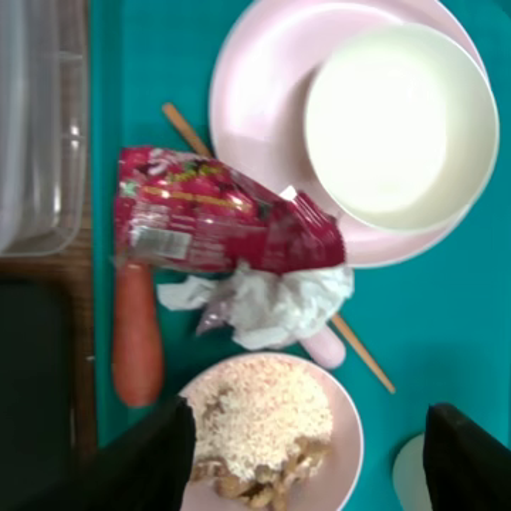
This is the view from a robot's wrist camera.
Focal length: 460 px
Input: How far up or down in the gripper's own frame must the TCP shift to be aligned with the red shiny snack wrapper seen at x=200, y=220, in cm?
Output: down 2.7cm
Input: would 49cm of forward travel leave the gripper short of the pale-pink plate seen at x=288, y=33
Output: nope
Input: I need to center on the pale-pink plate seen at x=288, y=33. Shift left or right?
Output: left
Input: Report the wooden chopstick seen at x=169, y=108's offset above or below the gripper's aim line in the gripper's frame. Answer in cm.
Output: up 3.0cm
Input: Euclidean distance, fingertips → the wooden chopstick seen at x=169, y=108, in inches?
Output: 9.4in
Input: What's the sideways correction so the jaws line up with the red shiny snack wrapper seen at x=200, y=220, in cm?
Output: left 6.4cm
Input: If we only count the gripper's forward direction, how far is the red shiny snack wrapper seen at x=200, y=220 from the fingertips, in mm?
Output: 181mm
